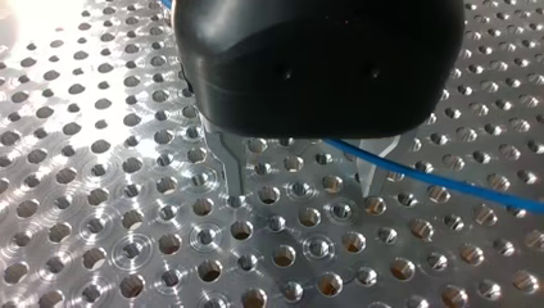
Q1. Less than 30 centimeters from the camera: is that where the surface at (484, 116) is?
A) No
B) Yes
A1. B) Yes

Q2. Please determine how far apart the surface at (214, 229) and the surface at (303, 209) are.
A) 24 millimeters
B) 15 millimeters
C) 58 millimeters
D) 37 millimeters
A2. D) 37 millimeters

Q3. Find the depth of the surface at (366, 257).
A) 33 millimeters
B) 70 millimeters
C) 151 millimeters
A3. C) 151 millimeters

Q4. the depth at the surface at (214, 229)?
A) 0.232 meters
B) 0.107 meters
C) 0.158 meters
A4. C) 0.158 meters

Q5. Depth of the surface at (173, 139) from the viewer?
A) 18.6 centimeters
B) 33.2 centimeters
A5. A) 18.6 centimeters

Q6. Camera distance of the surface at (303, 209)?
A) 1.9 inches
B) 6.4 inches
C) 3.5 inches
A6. B) 6.4 inches

